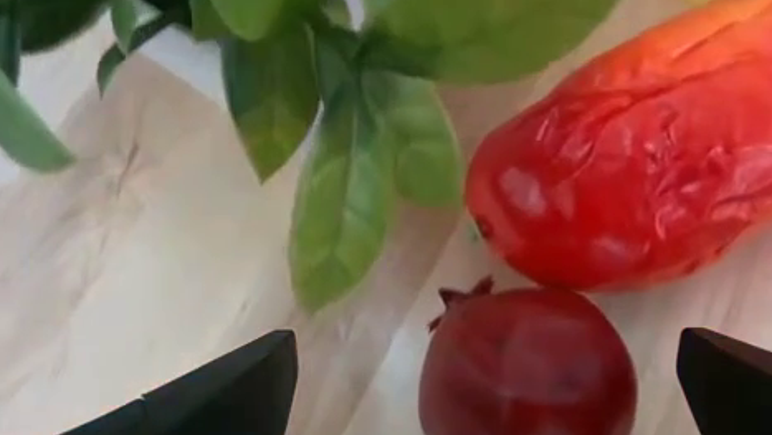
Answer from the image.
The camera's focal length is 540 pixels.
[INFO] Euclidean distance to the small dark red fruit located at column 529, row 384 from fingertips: 1.0cm
